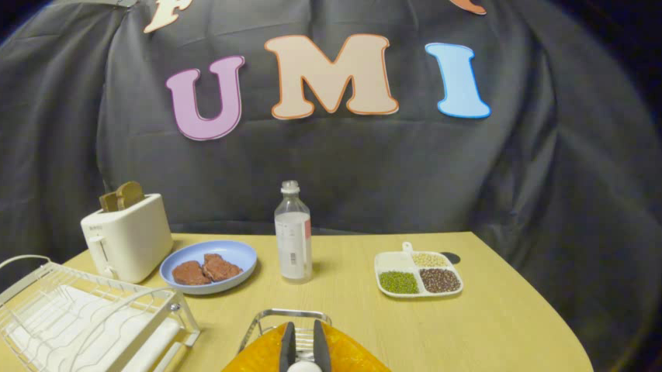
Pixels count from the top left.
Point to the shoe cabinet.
I can't see the shoe cabinet here.
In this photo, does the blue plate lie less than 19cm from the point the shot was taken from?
Nope
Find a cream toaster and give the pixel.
(126, 237)
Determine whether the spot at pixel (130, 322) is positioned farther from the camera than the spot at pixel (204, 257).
Nope
